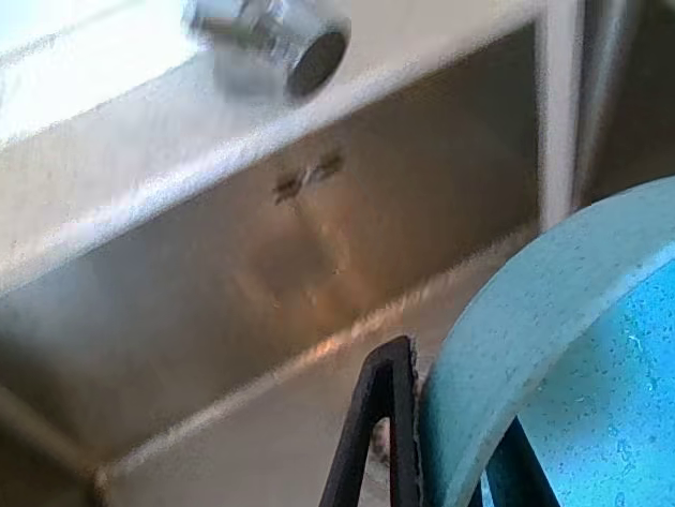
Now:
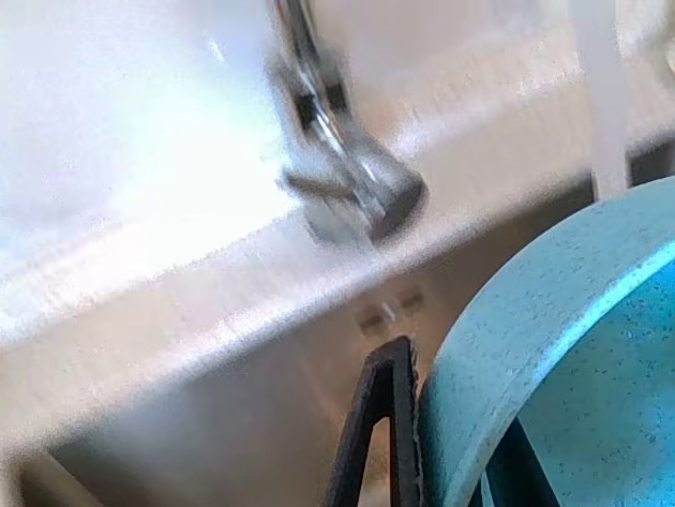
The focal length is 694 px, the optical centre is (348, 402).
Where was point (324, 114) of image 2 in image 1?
out of view
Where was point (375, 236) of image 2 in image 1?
[292, 90]
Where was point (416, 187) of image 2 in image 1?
[334, 33]
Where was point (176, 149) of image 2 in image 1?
out of view
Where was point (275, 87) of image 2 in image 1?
out of view
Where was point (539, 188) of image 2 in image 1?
[467, 39]
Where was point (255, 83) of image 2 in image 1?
out of view
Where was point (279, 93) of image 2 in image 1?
out of view
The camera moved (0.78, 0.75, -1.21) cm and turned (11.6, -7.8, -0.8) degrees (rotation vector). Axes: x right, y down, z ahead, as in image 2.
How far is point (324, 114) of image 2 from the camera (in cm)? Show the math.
In image 1: out of view, so can't triangulate
Depth by eye ~ 39.1 cm
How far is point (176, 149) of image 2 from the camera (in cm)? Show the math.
In image 1: out of view, so can't triangulate
Depth by eye ~ 42.6 cm
